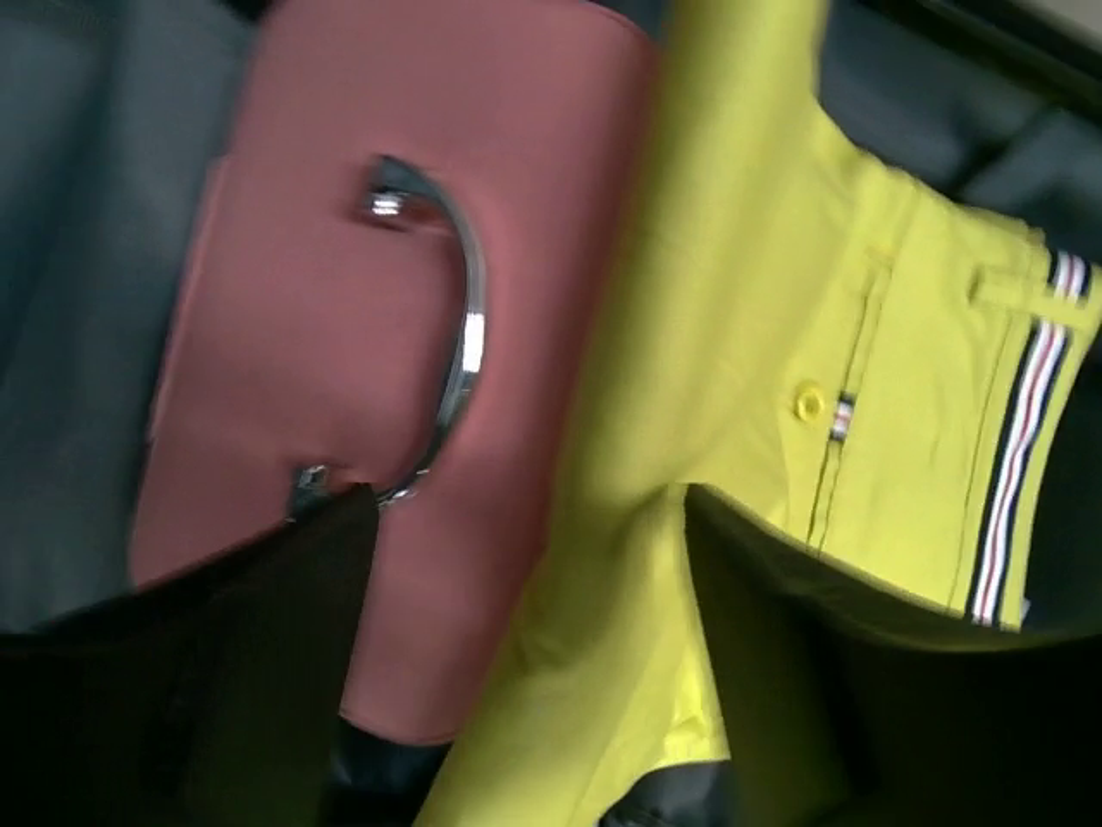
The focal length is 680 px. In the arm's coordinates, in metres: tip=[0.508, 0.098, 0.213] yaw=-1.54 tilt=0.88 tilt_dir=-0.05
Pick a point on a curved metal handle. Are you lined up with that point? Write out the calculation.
Curved metal handle: pixel (472, 335)
Spot straight below the gripper: (525, 488)
Error right in the picture ~ -0.013 m
Error up in the picture ~ 0.037 m
Picture right, in the arm's axes = (cos(yaw), sin(yaw)) = (cos(-1.54), sin(-1.54)) = (0.031, -1.000)
Picture up, in the arm's axes = (-sin(yaw), cos(yaw)) = (1.000, 0.031)
Move = error right * picture right + error up * picture up = -0.013 * (0.031, -1.000) + 0.037 * (1.000, 0.031) = (0.037, 0.014) m
Target = tip + move = (0.508, 0.098) + (0.037, 0.014) = (0.545, 0.112) m
Distance to move = sqrt(0.037**2 + 0.014**2) = 0.040 m
Lined up (within 0.02 m)? 0.040 >= 0.02, so no
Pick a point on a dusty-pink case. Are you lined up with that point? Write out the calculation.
Dusty-pink case: pixel (293, 259)
Spot straight below the gripper: (525, 488)
Error right in the picture ~ -0.061 m
Error up in the picture ~ 0.061 m
Picture right, in the arm's axes = (cos(yaw), sin(yaw)) = (cos(-1.54), sin(-1.54)) = (0.031, -1.000)
Picture up, in the arm's axes = (-sin(yaw), cos(yaw)) = (1.000, 0.031)
Move = error right * picture right + error up * picture up = -0.061 * (0.031, -1.000) + 0.061 * (1.000, 0.031) = (0.059, 0.063) m
Target = tip + move = (0.508, 0.098) + (0.059, 0.063) = (0.567, 0.161) m
Distance to move = sqrt(0.059**2 + 0.063**2) = 0.086 m
Lined up (within 0.02 m)? 0.086 >= 0.02, so no
